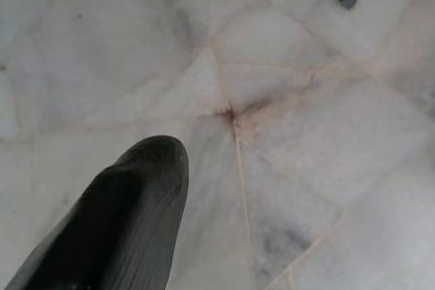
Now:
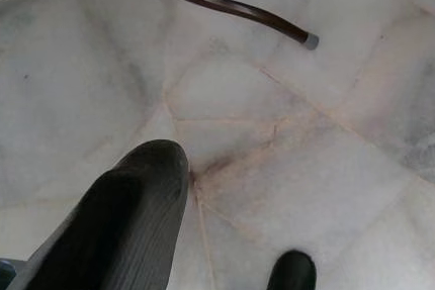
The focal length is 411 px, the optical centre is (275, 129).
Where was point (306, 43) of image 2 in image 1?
[344, 2]
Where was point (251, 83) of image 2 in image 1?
[291, 34]
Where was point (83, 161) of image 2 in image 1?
[128, 94]
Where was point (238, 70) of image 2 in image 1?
[280, 22]
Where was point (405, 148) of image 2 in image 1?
[431, 101]
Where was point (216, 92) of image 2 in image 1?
[259, 40]
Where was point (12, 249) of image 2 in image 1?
[55, 171]
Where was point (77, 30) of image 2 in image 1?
out of view
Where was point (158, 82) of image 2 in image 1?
[204, 28]
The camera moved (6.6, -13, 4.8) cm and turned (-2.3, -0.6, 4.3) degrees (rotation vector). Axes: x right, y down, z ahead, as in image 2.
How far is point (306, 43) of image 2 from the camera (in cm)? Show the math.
In image 1: (344, 2)
Lens distortion: small
Without the rotation = (344, 2) rotated by (2.3, 0.6, -4.3) degrees = (339, -22)
Shift in y = -22 - 43 = -65 px
Pixels from centre = -22 - 129 = -151 px
Depth = (focal length * move down - pixels from centre * move ahead) / shift = (411 * (-13) - (-151) * 4.8) / (-65) = (-5343 - (-724.8)) / (-65) = -4618.2 / (-65) = 71.0 cm
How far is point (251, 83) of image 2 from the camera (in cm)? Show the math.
In image 1: (291, 34)
Lens distortion: small
Without the rotation = (291, 34) rotated by (2.3, 0.6, -4.3) degrees = (288, 15)
Shift in y = 15 - 83 = -68 px
Pixels from centre = 15 - 129 = -114 px
Depth = (focal length * move down - pixels from centre * move ahead) / shift = (411 * (-13) - (-114) * 4.8) / (-68) = (-5343 - (-547.2)) / (-68) = -4795.8 / (-68) = 70.5 cm
